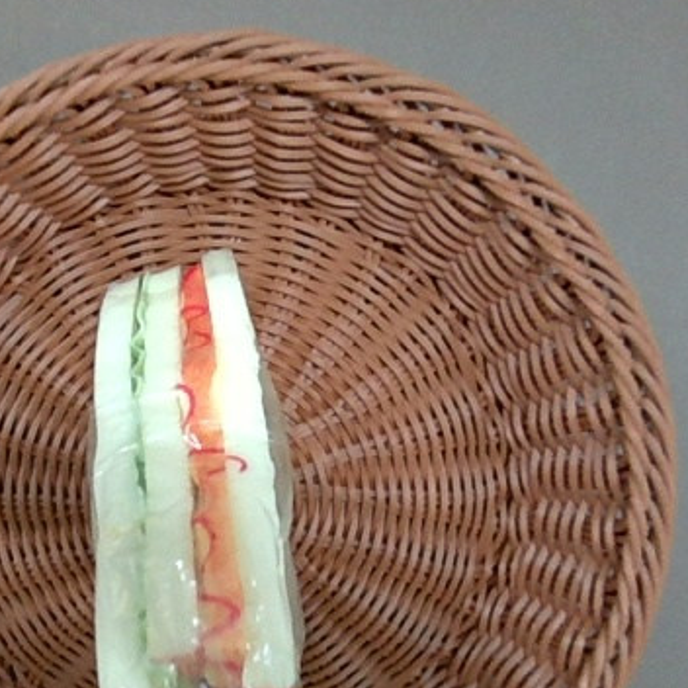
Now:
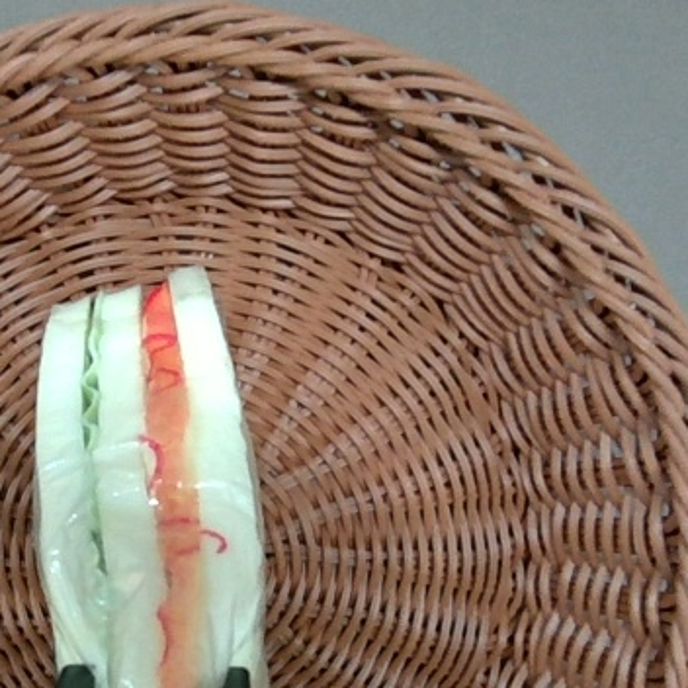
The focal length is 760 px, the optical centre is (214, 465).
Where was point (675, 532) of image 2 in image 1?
[626, 468]
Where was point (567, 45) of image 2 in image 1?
[545, 57]
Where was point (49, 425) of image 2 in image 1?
[104, 376]
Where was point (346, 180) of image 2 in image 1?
[353, 176]
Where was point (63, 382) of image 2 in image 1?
[115, 343]
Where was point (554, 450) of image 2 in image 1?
[530, 404]
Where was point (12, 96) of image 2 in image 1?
[79, 109]
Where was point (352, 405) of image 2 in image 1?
[359, 366]
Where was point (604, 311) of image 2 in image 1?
[567, 283]
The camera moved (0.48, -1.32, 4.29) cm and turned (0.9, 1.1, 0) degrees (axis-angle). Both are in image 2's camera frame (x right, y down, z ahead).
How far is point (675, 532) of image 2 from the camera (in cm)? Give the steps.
In image 1: (626, 468)
Lens distortion: small
Corrected for the turn = (626, 468) rotated by (-0.9, -1.1, 0) degrees = (607, 480)
Parallax in x = 607 − 675 = -68 px
Pixels from centre = 607 − 214 = 393 px
Depth = (focal length × move right − pixels from centre × move ahead) ÷ parallax = (760 × 0.48 − 393 × 4.29) ÷ (-68) = (364.8 − 1685.97) ÷ (-68) = -1321.17 ÷ (-68) = 19.4 cm
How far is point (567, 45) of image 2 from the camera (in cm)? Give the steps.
In image 1: (545, 57)
Lens distortion: small
Corrected for the turn = (545, 57) rotated by (-0.9, -1.1, 0) degrees = (525, 75)
Parallax in x = 525 − 567 = -42 px
Pixels from centre = 525 − 214 = 311 px
Depth = (focal length × move right − pixels from centre × move ahead) ÷ parallax = (760 × 0.48 − 311 × 4.29) ÷ (-42) = (364.8 − 1334.19) ÷ (-42) = -969.39 ÷ (-42) = 23.1 cm
